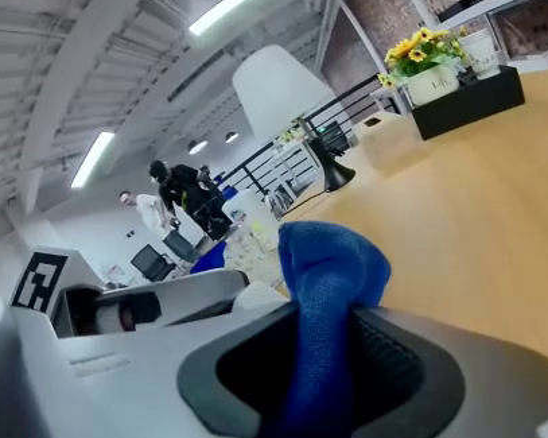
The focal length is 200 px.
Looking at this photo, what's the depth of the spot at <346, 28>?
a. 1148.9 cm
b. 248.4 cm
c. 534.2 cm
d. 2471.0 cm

b.

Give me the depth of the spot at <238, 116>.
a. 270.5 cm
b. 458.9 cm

b.

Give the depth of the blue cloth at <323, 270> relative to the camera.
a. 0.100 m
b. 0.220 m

a.

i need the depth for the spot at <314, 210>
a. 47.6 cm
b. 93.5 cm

a.

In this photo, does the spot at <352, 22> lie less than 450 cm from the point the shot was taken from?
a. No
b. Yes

b.

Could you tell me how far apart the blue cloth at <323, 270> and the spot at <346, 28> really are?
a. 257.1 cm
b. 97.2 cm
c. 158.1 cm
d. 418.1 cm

d.

